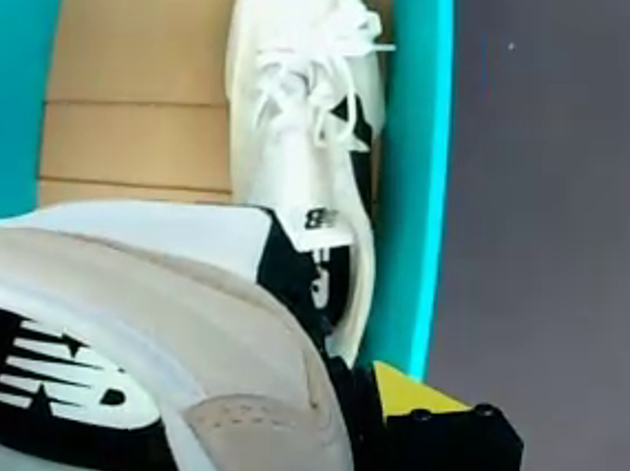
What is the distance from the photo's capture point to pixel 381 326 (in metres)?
0.310

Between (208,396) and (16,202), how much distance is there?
1.072 ft

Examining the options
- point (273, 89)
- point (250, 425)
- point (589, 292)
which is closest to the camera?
point (250, 425)

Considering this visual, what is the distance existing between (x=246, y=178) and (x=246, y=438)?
203mm

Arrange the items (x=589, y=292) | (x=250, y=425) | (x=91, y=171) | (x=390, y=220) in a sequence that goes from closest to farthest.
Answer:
(x=250, y=425), (x=390, y=220), (x=91, y=171), (x=589, y=292)

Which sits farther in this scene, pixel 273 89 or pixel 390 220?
pixel 390 220

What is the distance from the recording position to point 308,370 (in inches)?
3.48

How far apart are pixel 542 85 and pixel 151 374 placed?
387mm

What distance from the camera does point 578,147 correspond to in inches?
14.25

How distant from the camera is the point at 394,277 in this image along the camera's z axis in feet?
0.944

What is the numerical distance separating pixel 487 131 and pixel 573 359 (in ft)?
0.781

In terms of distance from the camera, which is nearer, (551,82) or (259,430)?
(259,430)

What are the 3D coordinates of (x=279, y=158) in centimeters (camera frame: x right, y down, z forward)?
(-2.0, -4.2, 25.6)

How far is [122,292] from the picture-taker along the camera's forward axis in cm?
8.1

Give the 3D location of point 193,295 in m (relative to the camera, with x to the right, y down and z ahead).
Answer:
(-0.023, 0.012, 0.087)

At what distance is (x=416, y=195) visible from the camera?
0.810 feet

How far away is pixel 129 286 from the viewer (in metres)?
0.082

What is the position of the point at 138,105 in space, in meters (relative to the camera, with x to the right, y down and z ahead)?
(-0.139, -0.099, 0.336)

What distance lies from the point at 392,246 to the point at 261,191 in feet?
0.309

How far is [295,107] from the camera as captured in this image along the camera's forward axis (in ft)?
0.848

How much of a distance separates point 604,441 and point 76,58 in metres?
0.645

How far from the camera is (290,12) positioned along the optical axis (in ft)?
0.859

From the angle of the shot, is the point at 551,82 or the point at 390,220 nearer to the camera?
the point at 390,220
